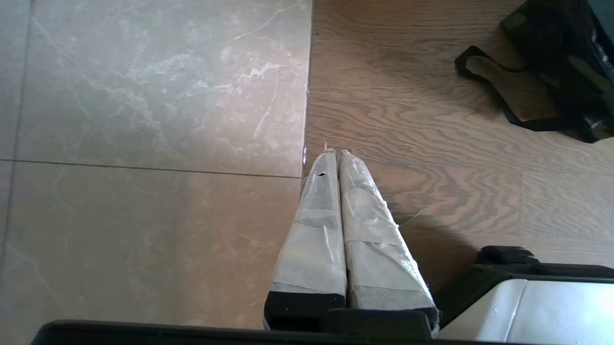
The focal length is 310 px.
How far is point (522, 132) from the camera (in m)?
0.626
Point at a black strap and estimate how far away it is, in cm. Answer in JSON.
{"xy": [557, 123], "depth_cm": 57.2}
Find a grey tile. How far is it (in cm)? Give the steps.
Location: (167, 80)
Edges: (27, 71), (306, 88)
Apparent size = sqrt((306 - 27)^2 + (88 - 71)^2) = 280 px
True size ≈ 59.9 cm
Depth = focal length * true size / apparent size = 310 * 59.9 / 280 = 66.3 cm
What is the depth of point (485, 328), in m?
0.364
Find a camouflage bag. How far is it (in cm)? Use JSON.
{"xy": [559, 30], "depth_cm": 51.7}
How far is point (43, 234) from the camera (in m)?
0.642
